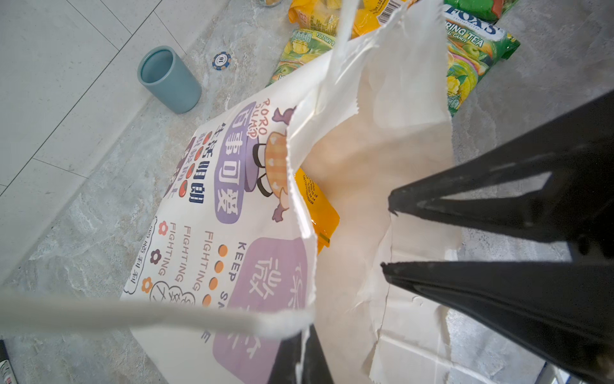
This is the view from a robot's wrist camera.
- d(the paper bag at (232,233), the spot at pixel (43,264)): 0.518 m
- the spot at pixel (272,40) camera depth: 0.422 m
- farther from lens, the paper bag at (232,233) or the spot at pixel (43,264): the spot at pixel (43,264)
